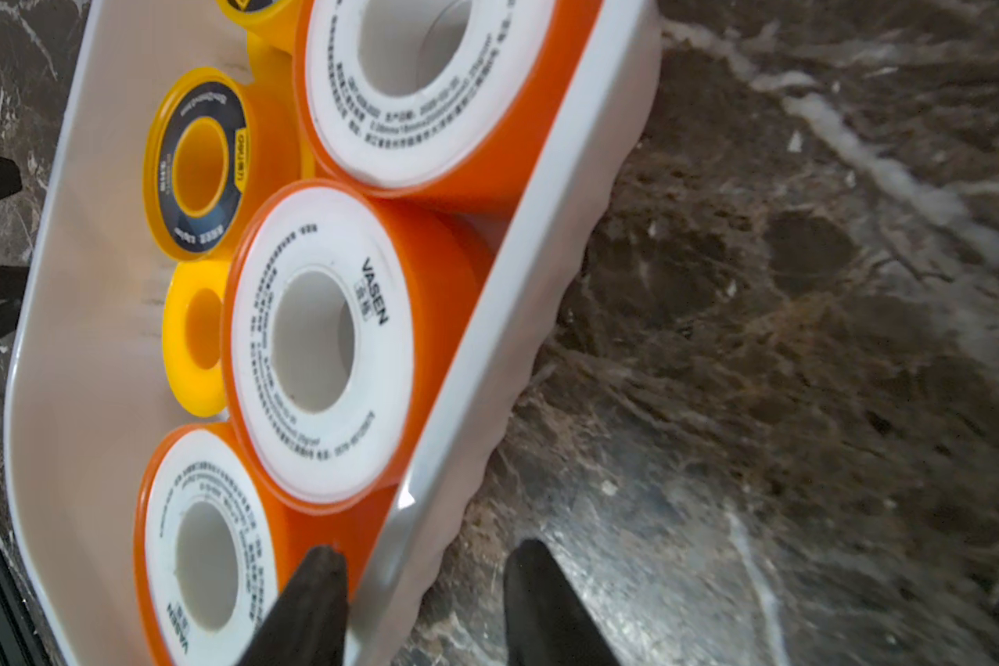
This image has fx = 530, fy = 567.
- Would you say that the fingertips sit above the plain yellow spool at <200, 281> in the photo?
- No.
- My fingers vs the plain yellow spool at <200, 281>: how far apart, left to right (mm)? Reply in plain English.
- The left/right gap between the gripper fingers and the plain yellow spool at <200, 281> measures 83 mm to the left.
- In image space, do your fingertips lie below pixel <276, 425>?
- Yes.
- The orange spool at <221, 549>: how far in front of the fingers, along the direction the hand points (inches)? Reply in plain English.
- Ignoring sideways offset, the orange spool at <221, 549> is ahead of the fingertips along the tool axis by 1.6 in.
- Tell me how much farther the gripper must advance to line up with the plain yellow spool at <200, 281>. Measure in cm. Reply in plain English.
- Measured along the approach axis, the fingertips are short of the plain yellow spool at <200, 281> by 10.6 cm.
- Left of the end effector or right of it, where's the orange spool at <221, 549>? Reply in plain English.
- With the gripper as reference, the orange spool at <221, 549> sits to the left.
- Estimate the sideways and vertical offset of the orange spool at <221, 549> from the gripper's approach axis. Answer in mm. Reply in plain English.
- Aligning the claw with the orange spool at <221, 549> in the gripper frame takes 60 mm to the left and 47 mm down.
